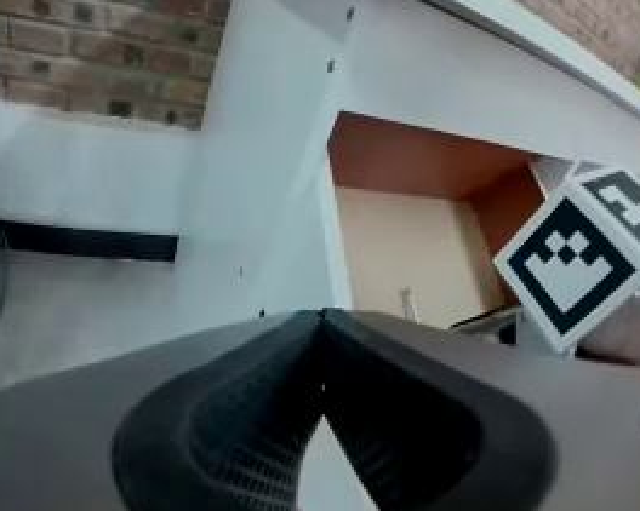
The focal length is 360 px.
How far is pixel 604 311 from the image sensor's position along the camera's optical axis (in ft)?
0.517

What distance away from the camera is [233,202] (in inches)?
15.18

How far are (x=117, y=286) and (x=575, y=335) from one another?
0.864 m

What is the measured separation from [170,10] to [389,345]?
684 millimetres

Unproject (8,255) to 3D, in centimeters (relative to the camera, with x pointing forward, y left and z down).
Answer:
(70.6, 70.1, 4.4)

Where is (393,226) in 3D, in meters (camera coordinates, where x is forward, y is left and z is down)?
(0.391, -0.079, -0.030)

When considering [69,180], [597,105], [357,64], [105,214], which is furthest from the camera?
[105,214]

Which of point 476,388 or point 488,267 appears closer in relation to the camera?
point 476,388

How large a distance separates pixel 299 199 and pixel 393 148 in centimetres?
13.1

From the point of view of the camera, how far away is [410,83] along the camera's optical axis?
20.3cm

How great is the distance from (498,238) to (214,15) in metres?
0.606

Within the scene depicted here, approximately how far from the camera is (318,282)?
0.743 feet

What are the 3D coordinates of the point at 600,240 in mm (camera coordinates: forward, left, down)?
(156, -136, 1)

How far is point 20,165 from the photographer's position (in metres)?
0.607

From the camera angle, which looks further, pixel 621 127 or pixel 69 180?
pixel 69 180

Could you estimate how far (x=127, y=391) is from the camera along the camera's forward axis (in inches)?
2.94

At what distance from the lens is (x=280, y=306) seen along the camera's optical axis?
27.4cm

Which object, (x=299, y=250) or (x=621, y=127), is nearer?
(x=299, y=250)

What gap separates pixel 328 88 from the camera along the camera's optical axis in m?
0.192

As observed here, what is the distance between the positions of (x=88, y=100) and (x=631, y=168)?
0.943 metres

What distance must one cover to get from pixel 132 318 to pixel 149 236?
0.191m

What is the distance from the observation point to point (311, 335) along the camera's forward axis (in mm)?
111

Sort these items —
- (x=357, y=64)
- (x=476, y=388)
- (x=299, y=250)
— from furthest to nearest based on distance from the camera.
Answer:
(x=299, y=250) > (x=357, y=64) > (x=476, y=388)
